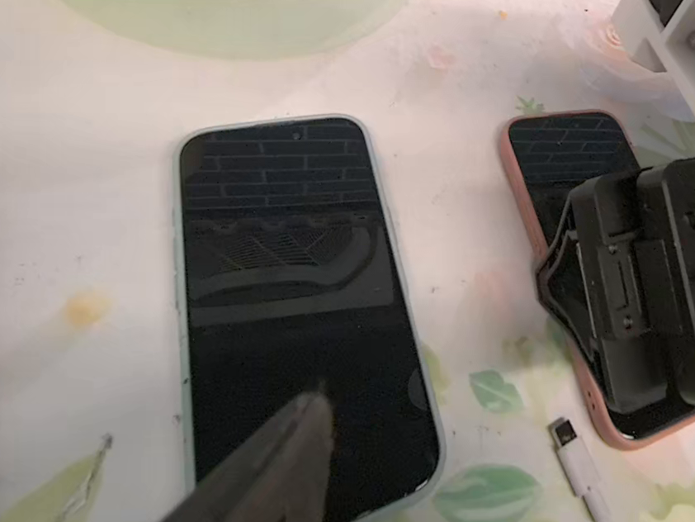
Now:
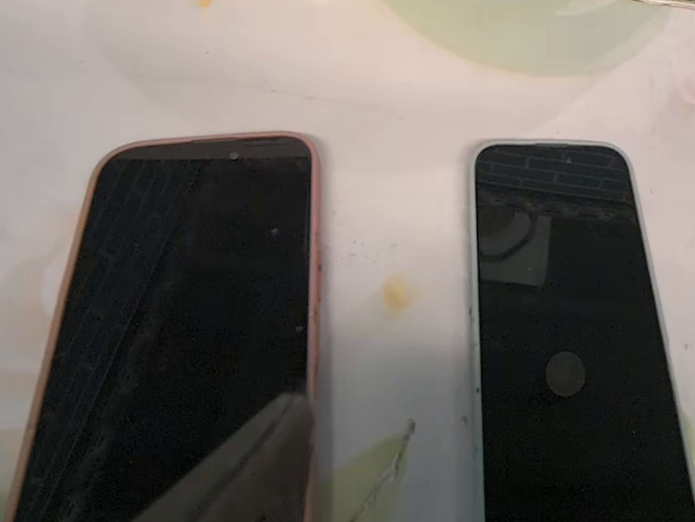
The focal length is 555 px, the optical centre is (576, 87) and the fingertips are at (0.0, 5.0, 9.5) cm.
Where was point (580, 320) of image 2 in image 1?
[313, 290]
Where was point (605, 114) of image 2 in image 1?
[343, 88]
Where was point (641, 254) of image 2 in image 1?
[379, 213]
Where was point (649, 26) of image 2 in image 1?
[392, 0]
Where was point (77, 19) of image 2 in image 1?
out of view
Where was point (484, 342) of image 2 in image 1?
[194, 334]
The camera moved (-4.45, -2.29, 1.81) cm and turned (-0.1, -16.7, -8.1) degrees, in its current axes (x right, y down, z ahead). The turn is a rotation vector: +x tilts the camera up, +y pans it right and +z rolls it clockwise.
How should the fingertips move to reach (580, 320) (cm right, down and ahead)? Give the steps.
In image 1: (313, 290)
Lens distortion: small
Corrected for the turn = (313, 290) rotated by (0.1, 16.7, 8.1) degrees = (468, 246)
Shift in x = 468 - 580 = -112 px
Pixels from centre = 468 - 576 = -108 px
Depth = (focal length × move right - pixels from centre × move ahead) / shift = (555 × (-4.45) - (-108) × 1.81) / (-112) = (-2469.75 - (-195.48)) / (-112) = -2274.27 / (-112) = 20.3 cm
Right of the camera ≈ 0.2 cm
Down from the camera ≈ 8.0 cm
From the fingertips = (right, down, depth) - fingertips = (0.2, 8.0, 20.3) - (0.0, 5.0, 9.5) = (0.2, 3.0, 10.8) cm
Between the fingers? no
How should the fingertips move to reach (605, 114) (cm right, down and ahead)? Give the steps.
In image 1: (343, 88)
Lens distortion: small
Corrected for the turn = (343, 88) rotated by (0.1, 16.7, 8.1) degrees = (518, 67)
Shift in x = 518 - 605 = -87 px
Pixels from centre = 518 - 576 = -58 px
Depth = (focal length × move right - pixels from centre × move ahead) / shift = (555 × (-4.45) - (-58) × 1.81) / (-87) = (-2469.75 - (-104.98)) / (-87) = -2364.77 / (-87) = 27.2 cm
Right of the camera = (x - centre x) × depth / focal length = (605 - 576) × 27.2 / 555 = 1.4 cm
Down from the camera = (y - centre y) × depth / focal length = (114 - 87) × 27.2 / 555 = 1.3 cm
From the fingertips = (right, down, depth) - fingertips = (1.4, 1.3, 27.2) - (0.0, 5.0, 9.5) = (1.4, -3.7, 17.7) cm
Between the fingers? no
